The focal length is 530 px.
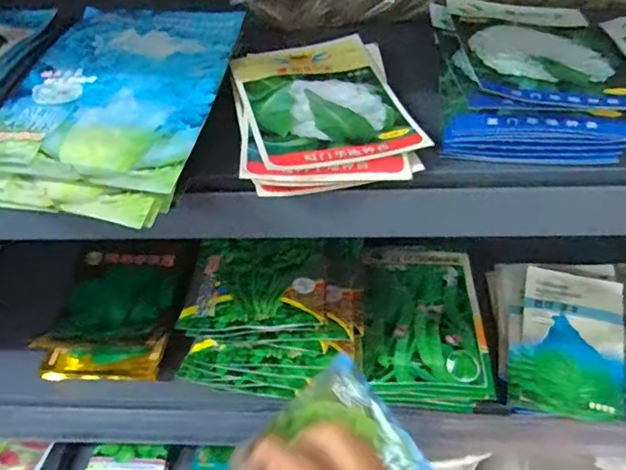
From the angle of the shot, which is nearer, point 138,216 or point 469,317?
point 138,216

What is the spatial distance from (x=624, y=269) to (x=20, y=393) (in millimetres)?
688

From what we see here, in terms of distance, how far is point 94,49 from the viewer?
1.106ft

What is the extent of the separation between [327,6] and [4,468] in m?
0.85

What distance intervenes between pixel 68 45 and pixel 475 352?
0.43m

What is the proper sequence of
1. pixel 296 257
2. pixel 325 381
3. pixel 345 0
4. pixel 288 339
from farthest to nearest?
pixel 296 257
pixel 288 339
pixel 345 0
pixel 325 381

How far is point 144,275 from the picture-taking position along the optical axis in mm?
634

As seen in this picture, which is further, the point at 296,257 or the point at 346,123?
the point at 296,257

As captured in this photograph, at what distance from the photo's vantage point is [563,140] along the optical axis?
272 mm

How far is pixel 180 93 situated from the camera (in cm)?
31.6

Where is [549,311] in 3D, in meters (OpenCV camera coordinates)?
(0.248, 0.080, 0.550)

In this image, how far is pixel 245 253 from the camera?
21.20 inches

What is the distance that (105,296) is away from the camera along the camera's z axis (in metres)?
0.61

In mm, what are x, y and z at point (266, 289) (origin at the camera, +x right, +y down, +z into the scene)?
(-43, 51, 492)

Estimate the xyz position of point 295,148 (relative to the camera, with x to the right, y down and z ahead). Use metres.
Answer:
(-0.009, -0.046, 0.278)

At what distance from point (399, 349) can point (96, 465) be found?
61.6 centimetres

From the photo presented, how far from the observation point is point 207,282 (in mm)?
506

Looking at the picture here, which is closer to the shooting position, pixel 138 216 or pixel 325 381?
pixel 138 216

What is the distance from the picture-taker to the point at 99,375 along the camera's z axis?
0.56 m

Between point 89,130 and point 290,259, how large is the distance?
27.2 cm

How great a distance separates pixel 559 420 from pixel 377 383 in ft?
0.64

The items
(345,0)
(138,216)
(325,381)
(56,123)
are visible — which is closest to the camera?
(138,216)

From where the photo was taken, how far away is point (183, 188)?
11.17 inches
